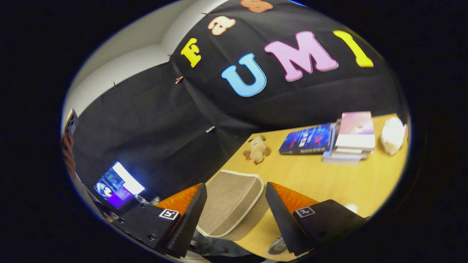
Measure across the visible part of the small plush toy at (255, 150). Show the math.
True size ≈ 13.9 cm
Edges: (245, 156), (265, 145)
Size in pixels = √((265 − 245)² + (156 − 145)²) = 23 px
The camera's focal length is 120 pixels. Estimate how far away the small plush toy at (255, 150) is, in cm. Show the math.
Depth = focal length × true size ÷ size in pixels = 120 × 13.9 ÷ 23 = 72.5 cm
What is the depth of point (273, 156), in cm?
63.9
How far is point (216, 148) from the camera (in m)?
1.260
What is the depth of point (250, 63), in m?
0.663
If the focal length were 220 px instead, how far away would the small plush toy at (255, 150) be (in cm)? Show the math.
Depth = focal length × true size ÷ size in pixels = 220 × 13.9 ÷ 23 = 133.0 cm
